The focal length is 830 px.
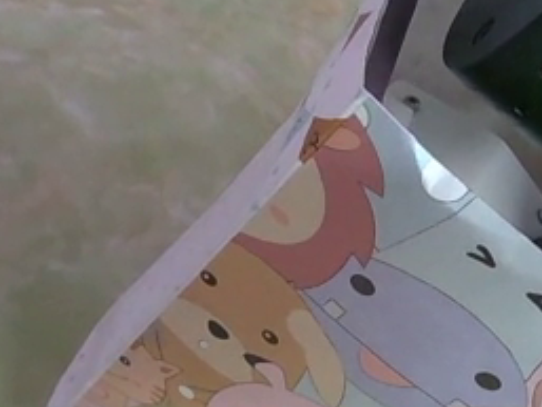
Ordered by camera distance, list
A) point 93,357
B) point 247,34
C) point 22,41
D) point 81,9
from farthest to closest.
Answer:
point 247,34 > point 81,9 > point 22,41 > point 93,357

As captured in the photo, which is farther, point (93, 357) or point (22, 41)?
point (22, 41)

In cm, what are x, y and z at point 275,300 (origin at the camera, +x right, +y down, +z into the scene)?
(0.1, 2.3, 19.9)

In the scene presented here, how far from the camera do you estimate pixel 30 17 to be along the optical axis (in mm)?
485

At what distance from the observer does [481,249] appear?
0.534ft

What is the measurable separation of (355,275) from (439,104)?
9.7cm

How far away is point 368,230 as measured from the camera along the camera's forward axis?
175 mm

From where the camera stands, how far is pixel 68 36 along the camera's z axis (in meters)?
0.492

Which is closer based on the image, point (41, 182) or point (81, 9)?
point (41, 182)

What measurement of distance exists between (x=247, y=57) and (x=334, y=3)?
0.378ft

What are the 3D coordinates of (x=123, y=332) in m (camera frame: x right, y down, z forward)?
(-0.045, 0.040, 0.254)

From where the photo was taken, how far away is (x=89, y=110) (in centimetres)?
47.2

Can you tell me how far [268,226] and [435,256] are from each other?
3.9cm

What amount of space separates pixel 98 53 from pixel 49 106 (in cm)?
5.4

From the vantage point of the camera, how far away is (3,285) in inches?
15.45

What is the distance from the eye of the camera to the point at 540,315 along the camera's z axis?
0.544 feet

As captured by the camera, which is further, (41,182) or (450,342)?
(41,182)

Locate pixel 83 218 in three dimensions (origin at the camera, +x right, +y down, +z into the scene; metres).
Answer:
(-0.098, 0.008, 0.433)

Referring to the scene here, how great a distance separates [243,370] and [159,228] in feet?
0.779

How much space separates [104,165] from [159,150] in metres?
0.038

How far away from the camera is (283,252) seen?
189 mm

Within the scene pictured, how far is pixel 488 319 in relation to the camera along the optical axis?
0.566 feet

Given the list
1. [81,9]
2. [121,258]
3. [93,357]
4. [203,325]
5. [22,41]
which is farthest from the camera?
[81,9]
